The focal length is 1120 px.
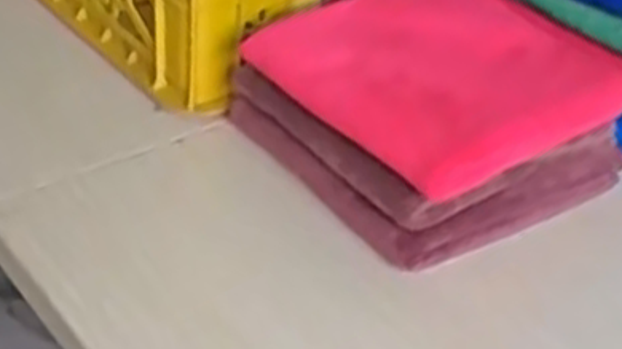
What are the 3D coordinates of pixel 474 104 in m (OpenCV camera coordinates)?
(0.092, -0.040, 0.641)

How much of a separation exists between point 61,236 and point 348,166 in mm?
185

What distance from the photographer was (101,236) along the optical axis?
0.695 meters

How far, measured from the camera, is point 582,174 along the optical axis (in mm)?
688

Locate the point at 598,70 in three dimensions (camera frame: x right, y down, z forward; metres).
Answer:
(0.172, -0.062, 0.683)

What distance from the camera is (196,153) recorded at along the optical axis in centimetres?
74.0

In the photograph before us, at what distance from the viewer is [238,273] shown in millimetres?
661

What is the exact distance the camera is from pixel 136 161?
742 mm

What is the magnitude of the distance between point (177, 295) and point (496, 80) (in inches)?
8.80

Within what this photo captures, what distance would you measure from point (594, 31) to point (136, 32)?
326 millimetres

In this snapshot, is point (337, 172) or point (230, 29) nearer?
point (337, 172)

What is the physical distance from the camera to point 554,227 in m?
0.677

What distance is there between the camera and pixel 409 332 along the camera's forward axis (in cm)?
60.4

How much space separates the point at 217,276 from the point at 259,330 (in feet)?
0.183

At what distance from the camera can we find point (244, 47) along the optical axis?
70.9cm

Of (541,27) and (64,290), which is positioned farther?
(541,27)

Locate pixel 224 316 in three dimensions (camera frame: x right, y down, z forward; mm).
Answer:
(-49, 81, 636)

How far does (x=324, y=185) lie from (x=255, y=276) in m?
0.067

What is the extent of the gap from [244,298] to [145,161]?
0.147 m

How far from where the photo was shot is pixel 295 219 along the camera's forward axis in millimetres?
674
